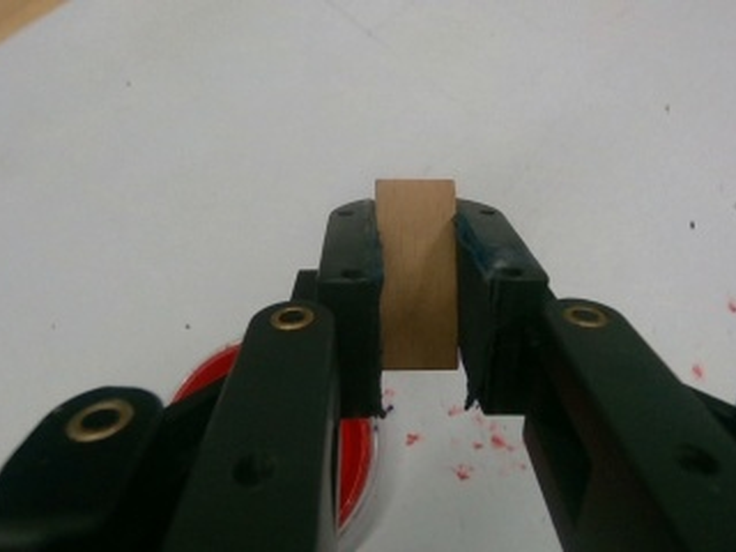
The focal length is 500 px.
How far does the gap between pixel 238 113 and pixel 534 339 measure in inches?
8.21

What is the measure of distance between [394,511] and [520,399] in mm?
106

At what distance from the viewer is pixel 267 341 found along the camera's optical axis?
72 mm

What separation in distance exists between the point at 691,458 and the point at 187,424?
62 mm

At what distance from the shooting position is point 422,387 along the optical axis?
0.610 ft

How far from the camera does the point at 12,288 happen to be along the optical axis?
0.747 ft

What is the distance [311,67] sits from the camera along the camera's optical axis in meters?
0.250

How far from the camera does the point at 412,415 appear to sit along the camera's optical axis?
0.183m

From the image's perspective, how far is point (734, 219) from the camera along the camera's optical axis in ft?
0.627

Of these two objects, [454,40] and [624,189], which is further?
[454,40]

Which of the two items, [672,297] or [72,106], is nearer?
[672,297]

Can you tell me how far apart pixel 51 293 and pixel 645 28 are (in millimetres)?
298

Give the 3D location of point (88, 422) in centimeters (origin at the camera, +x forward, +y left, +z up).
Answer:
(6.2, 3.4, -1.8)

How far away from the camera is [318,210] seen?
0.721 ft

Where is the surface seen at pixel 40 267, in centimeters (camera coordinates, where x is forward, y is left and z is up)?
(22.9, 14.8, 0.4)

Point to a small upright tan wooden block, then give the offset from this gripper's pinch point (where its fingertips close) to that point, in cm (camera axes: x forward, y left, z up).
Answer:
(417, 274), offset (-0.7, -0.1, -0.4)

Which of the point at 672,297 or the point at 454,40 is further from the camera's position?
the point at 454,40

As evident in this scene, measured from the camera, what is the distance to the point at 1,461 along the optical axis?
200mm
